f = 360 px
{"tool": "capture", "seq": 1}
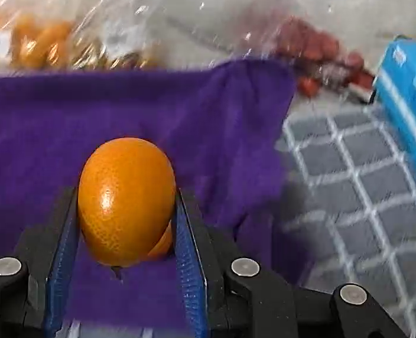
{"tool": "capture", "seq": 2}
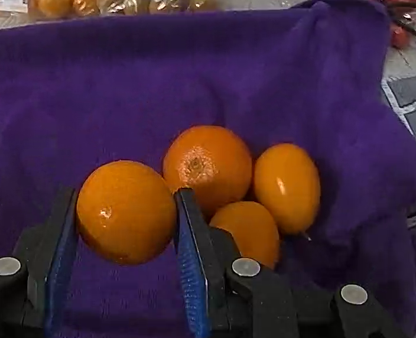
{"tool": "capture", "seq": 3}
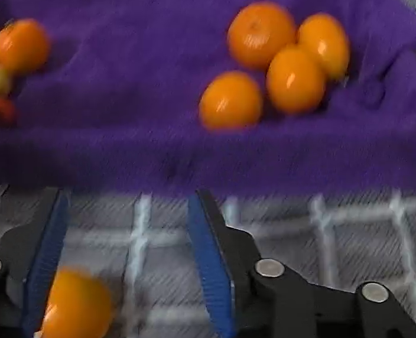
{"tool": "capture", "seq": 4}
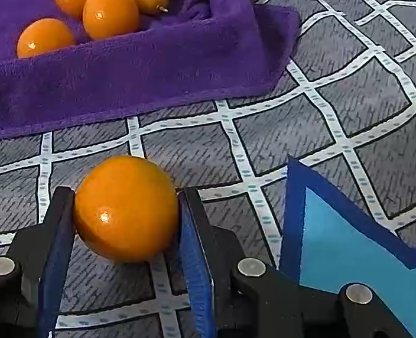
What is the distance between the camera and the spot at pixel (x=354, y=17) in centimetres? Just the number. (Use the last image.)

19.7

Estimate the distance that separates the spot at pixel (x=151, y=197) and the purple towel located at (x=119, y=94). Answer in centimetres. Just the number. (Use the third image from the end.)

14.1

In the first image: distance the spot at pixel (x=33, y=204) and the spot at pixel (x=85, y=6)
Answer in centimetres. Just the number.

24.8

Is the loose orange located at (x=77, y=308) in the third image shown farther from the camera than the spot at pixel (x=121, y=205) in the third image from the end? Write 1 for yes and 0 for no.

1

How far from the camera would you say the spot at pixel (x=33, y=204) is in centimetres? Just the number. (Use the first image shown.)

24.6

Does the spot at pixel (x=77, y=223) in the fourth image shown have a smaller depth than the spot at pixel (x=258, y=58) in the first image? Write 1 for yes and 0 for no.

1

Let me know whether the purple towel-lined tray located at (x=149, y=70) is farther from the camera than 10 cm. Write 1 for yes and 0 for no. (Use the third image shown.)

1

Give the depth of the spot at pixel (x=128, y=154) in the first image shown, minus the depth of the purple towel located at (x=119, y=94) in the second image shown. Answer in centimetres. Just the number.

-11.9

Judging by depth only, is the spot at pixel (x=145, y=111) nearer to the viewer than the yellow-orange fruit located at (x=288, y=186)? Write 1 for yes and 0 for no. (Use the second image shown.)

0

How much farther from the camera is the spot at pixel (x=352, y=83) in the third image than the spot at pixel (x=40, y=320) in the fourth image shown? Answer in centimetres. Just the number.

13.5

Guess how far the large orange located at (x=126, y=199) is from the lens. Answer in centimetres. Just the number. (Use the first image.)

10.2

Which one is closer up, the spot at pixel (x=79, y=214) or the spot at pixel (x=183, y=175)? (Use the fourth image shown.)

spot at pixel (x=79, y=214)

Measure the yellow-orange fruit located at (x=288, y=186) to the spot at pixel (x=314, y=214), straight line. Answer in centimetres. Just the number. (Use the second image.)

1.9

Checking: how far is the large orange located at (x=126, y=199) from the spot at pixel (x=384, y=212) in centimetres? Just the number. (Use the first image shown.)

21.5

